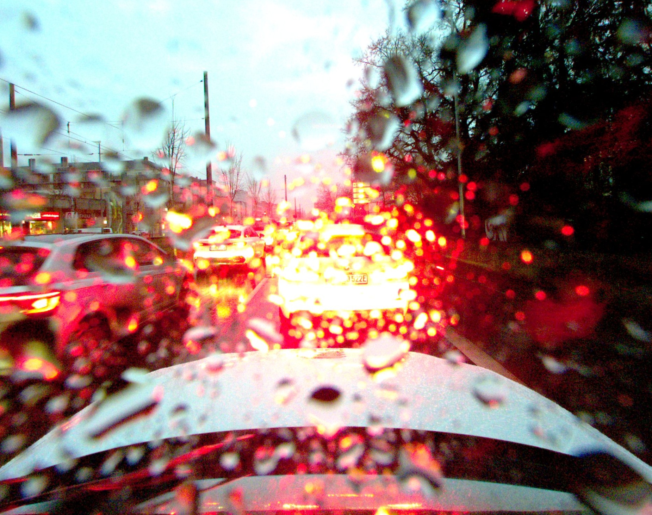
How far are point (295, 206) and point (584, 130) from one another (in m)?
55.7

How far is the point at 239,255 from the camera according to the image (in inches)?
416

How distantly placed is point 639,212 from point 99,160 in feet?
106

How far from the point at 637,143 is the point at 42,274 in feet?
28.9

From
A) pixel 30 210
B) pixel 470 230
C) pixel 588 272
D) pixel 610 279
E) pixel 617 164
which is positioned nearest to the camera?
pixel 610 279

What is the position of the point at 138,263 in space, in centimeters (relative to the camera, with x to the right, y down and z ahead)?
(-241, 7, 433)

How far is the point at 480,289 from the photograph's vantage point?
7693 millimetres

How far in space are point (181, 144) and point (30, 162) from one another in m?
26.0

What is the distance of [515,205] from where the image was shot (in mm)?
13114

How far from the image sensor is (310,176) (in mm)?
35343

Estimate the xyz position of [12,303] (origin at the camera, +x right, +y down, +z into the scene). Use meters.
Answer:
(-2.56, 0.36, 2.75)

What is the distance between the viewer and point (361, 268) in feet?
14.4

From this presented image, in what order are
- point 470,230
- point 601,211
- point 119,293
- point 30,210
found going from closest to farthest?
point 119,293
point 601,211
point 470,230
point 30,210

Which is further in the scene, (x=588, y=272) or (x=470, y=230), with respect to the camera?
(x=470, y=230)

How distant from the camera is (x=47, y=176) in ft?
98.2

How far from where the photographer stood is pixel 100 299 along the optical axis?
350 centimetres

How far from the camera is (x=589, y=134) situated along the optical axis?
22.5 feet

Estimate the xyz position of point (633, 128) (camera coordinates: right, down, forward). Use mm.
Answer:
(5676, -2373, 6322)

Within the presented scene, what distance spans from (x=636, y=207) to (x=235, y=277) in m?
9.60

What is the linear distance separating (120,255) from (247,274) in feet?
21.8

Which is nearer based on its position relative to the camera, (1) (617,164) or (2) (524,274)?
(1) (617,164)

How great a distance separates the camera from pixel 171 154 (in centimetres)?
1318

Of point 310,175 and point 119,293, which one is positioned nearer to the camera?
point 119,293
